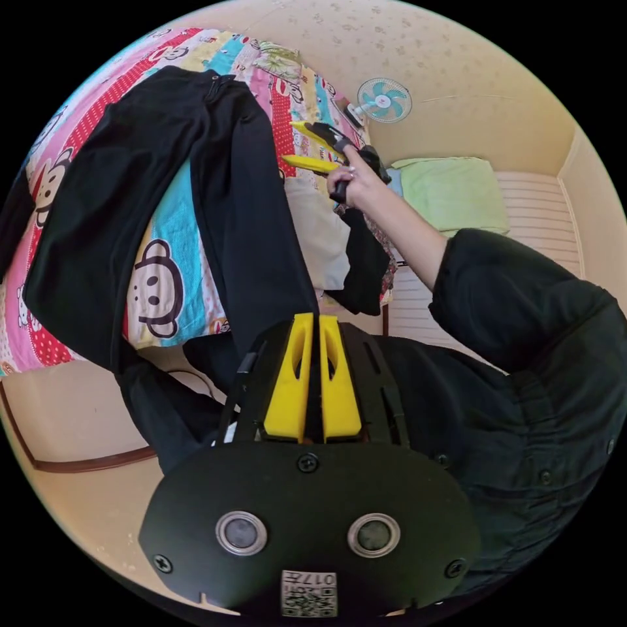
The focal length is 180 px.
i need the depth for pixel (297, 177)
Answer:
0.641 metres
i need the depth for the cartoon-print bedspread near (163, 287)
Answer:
0.349 metres
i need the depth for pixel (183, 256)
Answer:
0.377 metres
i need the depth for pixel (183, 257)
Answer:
0.378 metres
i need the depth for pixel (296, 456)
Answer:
0.048 metres
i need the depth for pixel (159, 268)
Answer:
0.334 metres
